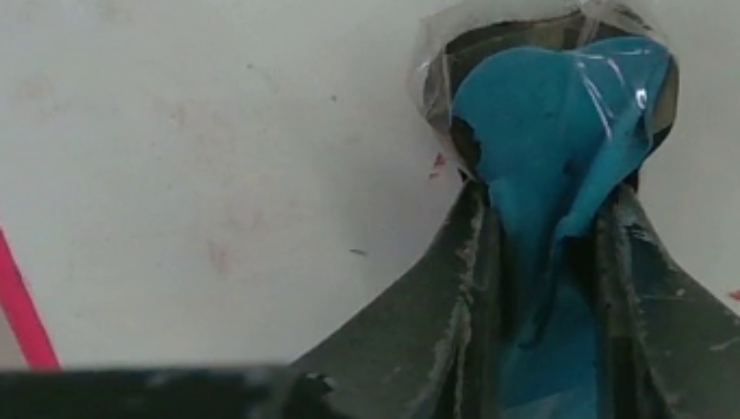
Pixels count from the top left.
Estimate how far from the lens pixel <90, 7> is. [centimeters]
around 16.9 cm
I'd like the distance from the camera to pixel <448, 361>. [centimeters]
around 9.1 cm
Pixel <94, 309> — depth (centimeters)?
around 19.4 cm
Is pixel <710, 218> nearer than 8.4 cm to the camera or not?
no
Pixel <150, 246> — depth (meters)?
around 0.187 m
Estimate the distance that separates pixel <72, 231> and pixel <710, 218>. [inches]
around 4.6 in
